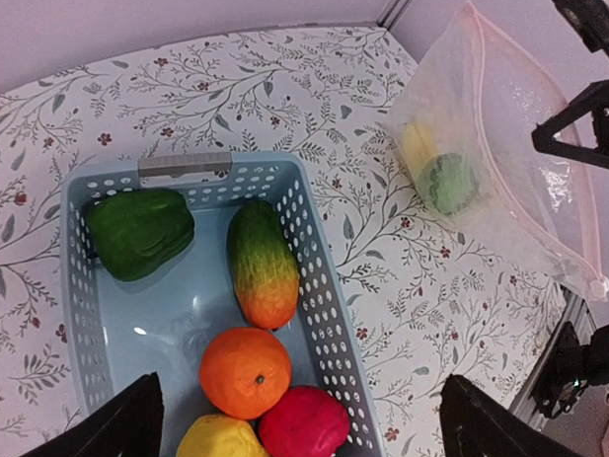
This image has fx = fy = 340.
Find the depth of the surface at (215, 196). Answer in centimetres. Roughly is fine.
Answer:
32cm.
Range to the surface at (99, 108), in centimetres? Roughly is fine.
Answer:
33cm.
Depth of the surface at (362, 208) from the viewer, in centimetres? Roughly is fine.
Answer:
41cm.
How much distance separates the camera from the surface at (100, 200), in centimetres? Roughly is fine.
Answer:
25cm.
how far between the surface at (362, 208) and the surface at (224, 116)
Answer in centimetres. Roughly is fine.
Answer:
21cm.
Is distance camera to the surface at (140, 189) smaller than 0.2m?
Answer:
No.
